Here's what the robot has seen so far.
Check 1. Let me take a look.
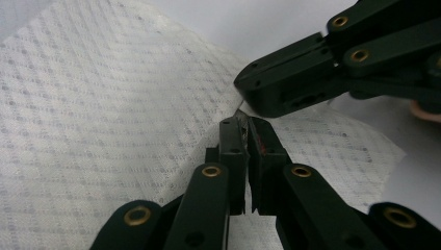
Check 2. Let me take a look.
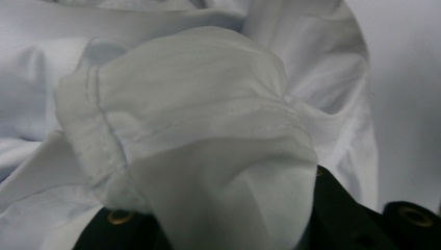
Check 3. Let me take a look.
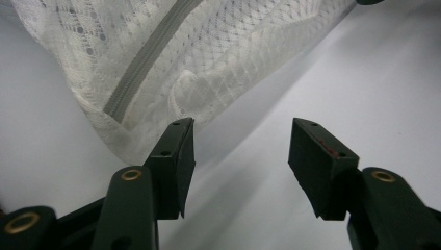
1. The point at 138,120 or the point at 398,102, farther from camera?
The point at 398,102
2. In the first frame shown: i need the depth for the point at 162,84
Around 12.2 centimeters
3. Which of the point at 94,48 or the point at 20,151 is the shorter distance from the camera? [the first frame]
The point at 20,151
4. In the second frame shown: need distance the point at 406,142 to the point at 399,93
Around 4.7 centimeters
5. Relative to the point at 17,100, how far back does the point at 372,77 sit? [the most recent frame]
Around 3.3 centimeters
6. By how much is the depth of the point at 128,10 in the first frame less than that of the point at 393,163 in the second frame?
4.8 centimeters
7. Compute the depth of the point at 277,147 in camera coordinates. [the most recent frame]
Around 13.8 centimeters
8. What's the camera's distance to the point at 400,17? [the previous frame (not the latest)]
Around 24.0 centimeters
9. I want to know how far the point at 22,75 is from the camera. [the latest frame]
Around 13.8 centimeters
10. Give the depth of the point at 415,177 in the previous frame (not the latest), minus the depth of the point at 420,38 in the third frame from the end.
11.6 centimeters
